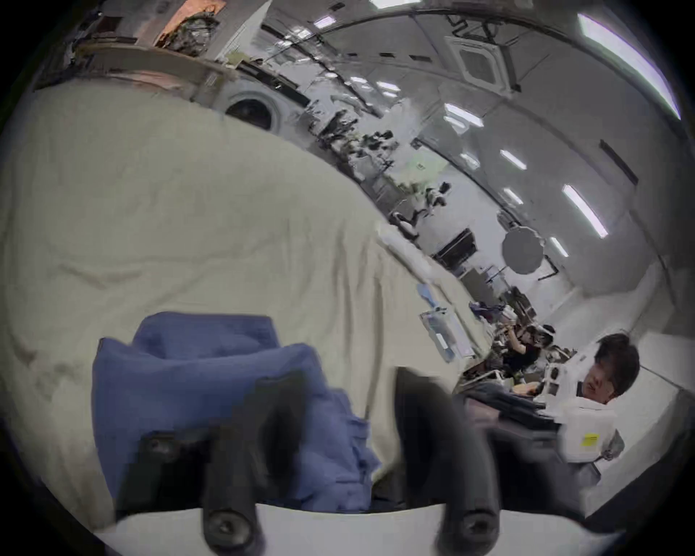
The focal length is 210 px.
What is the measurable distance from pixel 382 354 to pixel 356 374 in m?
0.076

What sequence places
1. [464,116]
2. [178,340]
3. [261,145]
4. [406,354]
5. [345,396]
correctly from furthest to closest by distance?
[464,116], [261,145], [406,354], [345,396], [178,340]

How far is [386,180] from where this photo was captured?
4.245 meters

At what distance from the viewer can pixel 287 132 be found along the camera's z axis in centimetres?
114.6

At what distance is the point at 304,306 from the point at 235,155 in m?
0.405

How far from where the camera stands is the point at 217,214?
24.6 centimetres

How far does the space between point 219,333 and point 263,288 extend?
8.5cm

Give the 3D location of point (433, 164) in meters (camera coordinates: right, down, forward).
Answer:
(1.972, -2.624, 4.007)

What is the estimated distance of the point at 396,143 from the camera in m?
5.037

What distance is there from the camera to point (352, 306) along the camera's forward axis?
1.122 ft

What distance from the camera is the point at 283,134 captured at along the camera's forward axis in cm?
113.8

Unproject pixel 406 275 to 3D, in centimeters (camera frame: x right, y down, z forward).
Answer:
(18.7, -1.1, 64.3)

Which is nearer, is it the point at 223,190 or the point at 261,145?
the point at 223,190

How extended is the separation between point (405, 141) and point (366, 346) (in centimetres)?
646.7

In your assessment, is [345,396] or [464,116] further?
[464,116]

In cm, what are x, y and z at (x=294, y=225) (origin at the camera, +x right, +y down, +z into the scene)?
(-10.1, -10.1, 37.1)

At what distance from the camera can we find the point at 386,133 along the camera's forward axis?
3.381 m

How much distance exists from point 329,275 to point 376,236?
38.5 cm

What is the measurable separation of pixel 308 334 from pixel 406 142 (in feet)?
21.373

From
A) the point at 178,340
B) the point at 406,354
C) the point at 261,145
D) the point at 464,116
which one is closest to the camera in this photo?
the point at 178,340

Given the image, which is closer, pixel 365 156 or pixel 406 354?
pixel 406 354

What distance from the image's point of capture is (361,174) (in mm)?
4064

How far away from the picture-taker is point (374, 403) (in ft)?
0.783
